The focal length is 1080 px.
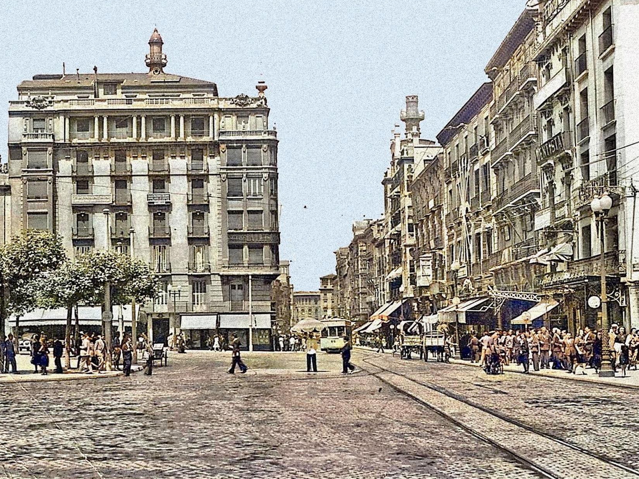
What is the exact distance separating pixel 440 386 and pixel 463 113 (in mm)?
45447

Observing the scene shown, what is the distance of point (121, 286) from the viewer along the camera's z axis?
5626cm

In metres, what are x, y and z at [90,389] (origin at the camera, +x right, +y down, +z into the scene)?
(-6.58, 4.30, 30.83)

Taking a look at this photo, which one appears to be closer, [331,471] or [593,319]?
[331,471]

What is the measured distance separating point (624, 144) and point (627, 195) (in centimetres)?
201

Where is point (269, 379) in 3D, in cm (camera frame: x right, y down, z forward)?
(-165, 461, 3542)

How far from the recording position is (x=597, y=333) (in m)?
37.2

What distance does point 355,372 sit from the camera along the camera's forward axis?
40521 mm

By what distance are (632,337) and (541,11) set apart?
843 inches

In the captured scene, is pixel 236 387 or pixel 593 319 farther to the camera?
pixel 593 319

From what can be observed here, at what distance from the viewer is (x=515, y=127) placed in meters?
57.5

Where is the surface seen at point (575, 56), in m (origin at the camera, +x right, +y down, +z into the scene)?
(11.31, -8.08, 47.72)

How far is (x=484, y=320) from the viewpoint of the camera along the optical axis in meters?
56.5

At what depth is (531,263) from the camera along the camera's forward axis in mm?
50901

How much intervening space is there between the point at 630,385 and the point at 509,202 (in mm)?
30295

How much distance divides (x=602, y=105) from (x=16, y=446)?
3383 cm

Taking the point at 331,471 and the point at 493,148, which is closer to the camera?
the point at 331,471

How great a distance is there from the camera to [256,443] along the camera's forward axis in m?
15.5

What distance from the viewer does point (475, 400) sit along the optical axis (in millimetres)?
23762

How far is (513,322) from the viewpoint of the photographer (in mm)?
47229

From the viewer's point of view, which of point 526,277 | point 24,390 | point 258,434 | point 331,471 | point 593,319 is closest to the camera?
point 331,471

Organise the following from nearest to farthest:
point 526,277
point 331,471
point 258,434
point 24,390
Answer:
point 331,471, point 258,434, point 24,390, point 526,277

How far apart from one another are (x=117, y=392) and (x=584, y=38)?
27.6 meters
